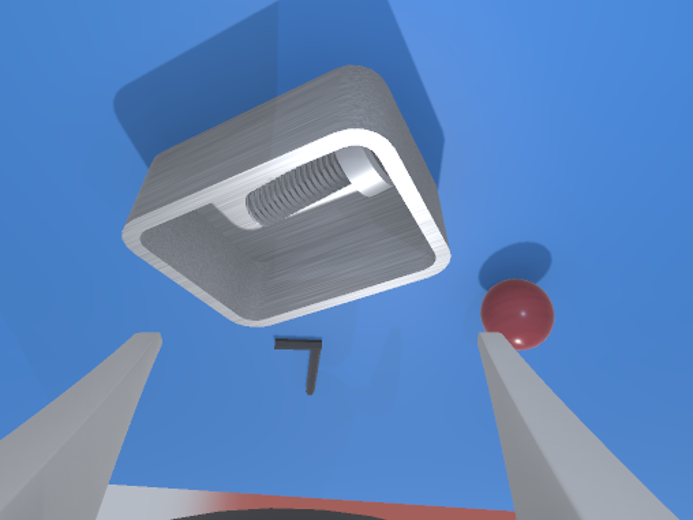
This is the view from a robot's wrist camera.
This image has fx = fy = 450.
The camera sees the ball at x=519, y=313 at a depth of 22.9 cm.
The range from the camera to the tray at x=308, y=242 is 22.4 cm.
The direct distance between the ball at x=519, y=313 and the tray at x=308, y=242 works out to 11.5 cm.
Seen from the camera, the hex key at x=313, y=356 lies at a depth of 31.5 cm.
